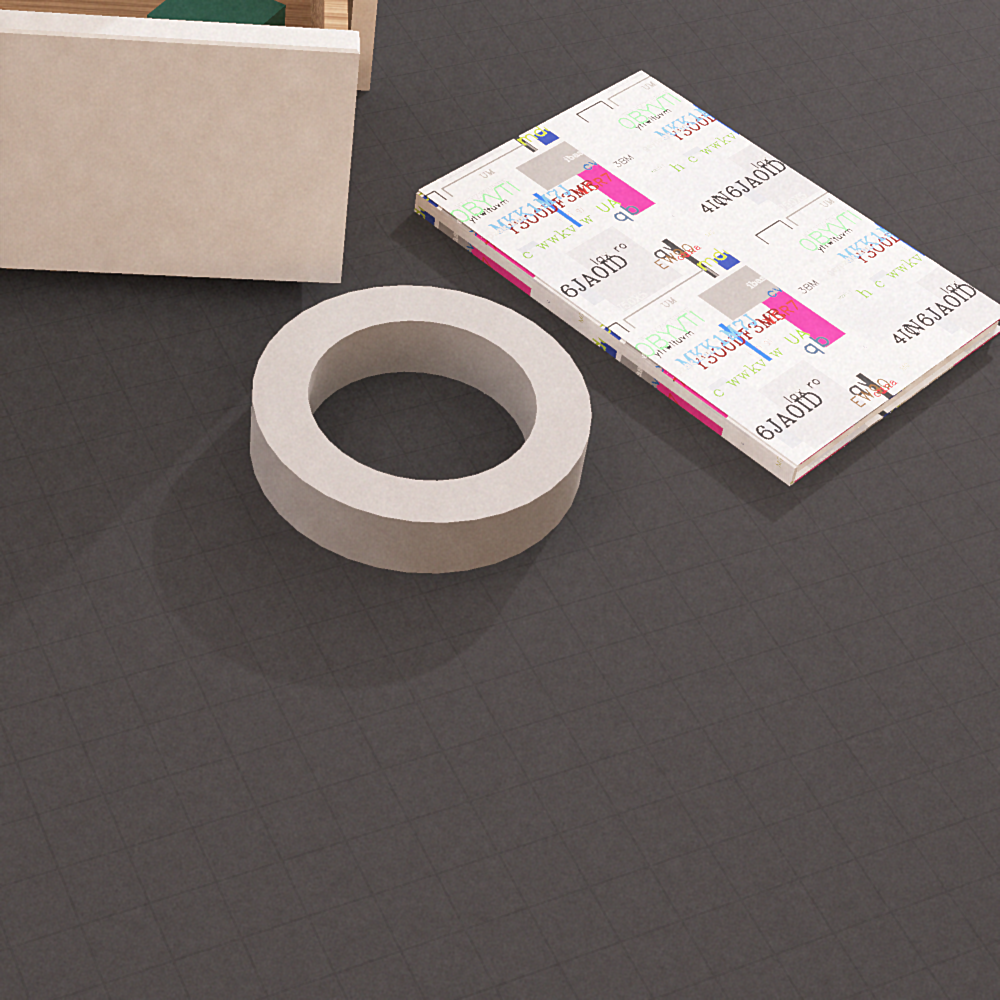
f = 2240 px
The z-distance from the camera to the surface at column 450, row 692 is 27 inches.
In this photo, of the book located at column 713, row 271 and the surface at column 330, row 828, the one closer to the camera is the surface at column 330, row 828.
In this image, the depth of the surface at column 249, row 175 is roughly 30 inches.
The estimated depth of the surface at column 779, row 759 from the camera is 27 inches.
From the lens, the surface at column 114, row 467 is about 29 inches away.
Taking depth into account, the surface at column 779, row 759 and the book located at column 713, row 271 are 9 inches apart.
